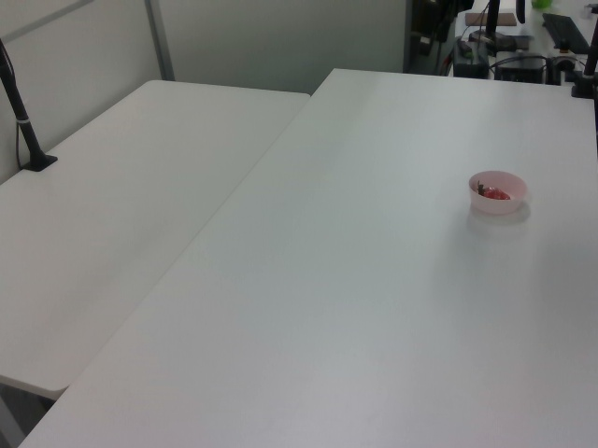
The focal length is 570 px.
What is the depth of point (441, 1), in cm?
101.7
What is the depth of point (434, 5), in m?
0.996
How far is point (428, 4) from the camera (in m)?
1.000
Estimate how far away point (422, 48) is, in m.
1.058
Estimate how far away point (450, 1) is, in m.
1.044
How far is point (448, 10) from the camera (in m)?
1.030
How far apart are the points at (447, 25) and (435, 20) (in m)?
0.119
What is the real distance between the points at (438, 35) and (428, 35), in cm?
12.0
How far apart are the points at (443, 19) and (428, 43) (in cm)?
4.8
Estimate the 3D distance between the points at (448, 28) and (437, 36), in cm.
2.7
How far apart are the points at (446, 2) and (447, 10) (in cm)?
1.5
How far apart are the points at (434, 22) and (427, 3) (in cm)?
3.5
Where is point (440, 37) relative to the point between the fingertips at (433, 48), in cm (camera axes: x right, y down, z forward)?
2.1, -2.9, 2.7
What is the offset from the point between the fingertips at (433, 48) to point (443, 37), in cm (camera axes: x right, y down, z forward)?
2.6, -2.8, 2.4
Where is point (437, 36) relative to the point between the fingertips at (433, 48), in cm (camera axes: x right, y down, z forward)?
1.6, -3.1, 2.9
